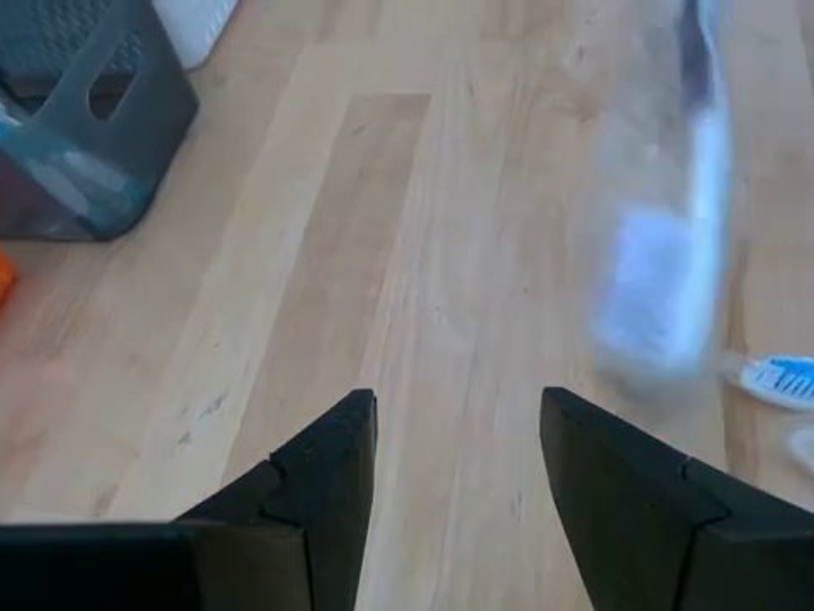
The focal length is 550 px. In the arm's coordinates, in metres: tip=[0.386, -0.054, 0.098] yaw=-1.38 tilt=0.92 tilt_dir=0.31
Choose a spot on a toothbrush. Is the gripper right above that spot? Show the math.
Toothbrush: at (808, 384)
Where the gripper would land: (477, 517)
Gap right in the picture ≈ 0.116 m
Gap up in the picture ≈ 0.036 m
Picture right, in the arm's axes = (cos(yaw), sin(yaw)) = (cos(-1.38), sin(-1.38)) = (0.190, -0.982)
Picture up, in the arm's axes = (-sin(yaw), cos(yaw)) = (0.982, 0.190)
Move = gap right · picture right + gap up · picture up = 0.116 · (0.190, -0.982) + 0.036 · (0.982, 0.190) = (0.057, -0.107) m
Target = tip + move = (0.386, -0.054) + (0.057, -0.107) = (0.443, -0.161) m
Length of the move = √(0.057² + (-0.107)²) = 0.121 m
Lined up (within 0.02 m)? 0.121 ≥ 0.02, so no
